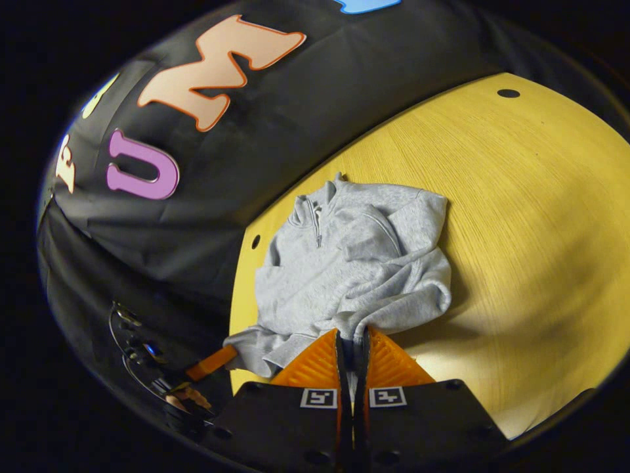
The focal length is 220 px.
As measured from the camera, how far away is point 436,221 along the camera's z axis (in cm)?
23.1

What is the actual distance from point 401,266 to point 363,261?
0.053 metres

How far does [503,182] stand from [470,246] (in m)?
0.121

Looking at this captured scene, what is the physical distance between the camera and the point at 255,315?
0.527m

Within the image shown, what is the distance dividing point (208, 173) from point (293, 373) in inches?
24.61

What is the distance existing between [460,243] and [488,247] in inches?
1.56

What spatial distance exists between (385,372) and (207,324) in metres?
1.261

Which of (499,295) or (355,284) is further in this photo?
(355,284)

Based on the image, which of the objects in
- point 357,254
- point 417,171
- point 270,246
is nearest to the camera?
point 357,254

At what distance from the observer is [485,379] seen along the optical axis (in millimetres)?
116

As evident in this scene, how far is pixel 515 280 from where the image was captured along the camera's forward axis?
0.479 feet

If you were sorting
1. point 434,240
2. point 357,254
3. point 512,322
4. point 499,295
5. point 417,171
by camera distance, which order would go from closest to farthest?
point 512,322 < point 499,295 < point 434,240 < point 357,254 < point 417,171

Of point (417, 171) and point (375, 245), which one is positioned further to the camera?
point (417, 171)

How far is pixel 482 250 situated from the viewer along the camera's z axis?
0.636ft

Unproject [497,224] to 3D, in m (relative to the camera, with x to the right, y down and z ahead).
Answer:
(0.222, -0.019, 0.187)

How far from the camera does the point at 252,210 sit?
715 millimetres

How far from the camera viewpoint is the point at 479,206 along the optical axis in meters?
0.215

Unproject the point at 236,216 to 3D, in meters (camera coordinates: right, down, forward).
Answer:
(-0.287, -0.082, 0.725)

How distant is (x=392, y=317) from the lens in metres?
0.139

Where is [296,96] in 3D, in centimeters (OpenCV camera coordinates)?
(-5.9, -35.0, 36.8)

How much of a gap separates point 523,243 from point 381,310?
196 millimetres

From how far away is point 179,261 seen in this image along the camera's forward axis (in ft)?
2.465

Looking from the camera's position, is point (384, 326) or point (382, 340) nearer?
point (382, 340)
